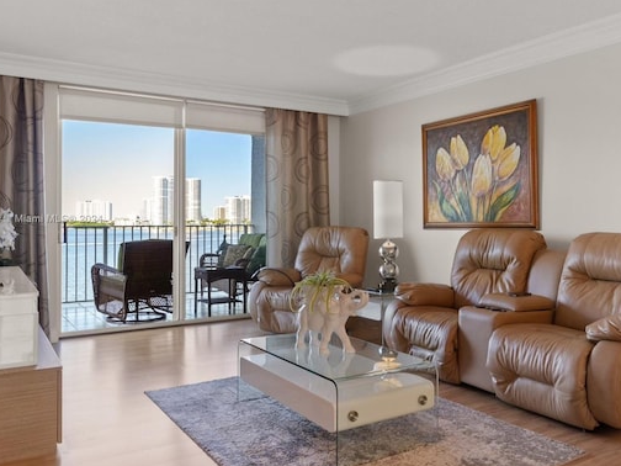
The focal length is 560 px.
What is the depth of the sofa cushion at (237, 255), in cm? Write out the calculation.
Opposite edges: (219, 255), (251, 255)
Physical span ≈ 35.9 cm
Span in the image = 251 - 219 = 32 px
Distance = focal length × physical span / span in the image = 560 × 35.9 / 32 = 628.2 cm
